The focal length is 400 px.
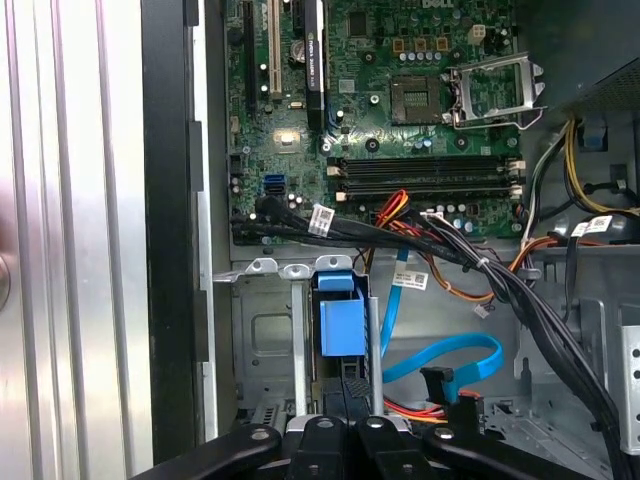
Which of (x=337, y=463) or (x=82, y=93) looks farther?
(x=82, y=93)

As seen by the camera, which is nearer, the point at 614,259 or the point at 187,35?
the point at 187,35

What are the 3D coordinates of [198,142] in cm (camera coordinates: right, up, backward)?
(-5.4, 4.6, -17.8)

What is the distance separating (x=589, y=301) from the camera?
0.26 m

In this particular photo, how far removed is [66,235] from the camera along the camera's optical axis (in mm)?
348

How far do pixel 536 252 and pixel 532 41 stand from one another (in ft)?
0.57

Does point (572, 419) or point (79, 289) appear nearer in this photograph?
point (572, 419)

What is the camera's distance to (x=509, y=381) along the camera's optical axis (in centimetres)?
34.6

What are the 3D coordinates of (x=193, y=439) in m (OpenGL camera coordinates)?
(-0.054, -0.085, -0.171)

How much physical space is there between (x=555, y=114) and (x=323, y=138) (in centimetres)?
18.5

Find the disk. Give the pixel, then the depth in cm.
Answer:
(342, 324), 18.9 cm

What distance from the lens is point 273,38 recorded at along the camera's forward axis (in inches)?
12.80

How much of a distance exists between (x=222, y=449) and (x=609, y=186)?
384 millimetres

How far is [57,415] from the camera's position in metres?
0.34

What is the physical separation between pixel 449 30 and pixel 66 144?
0.35 m

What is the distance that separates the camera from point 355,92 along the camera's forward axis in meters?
0.33

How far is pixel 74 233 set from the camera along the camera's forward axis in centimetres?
34.8

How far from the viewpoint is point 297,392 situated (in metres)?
0.19
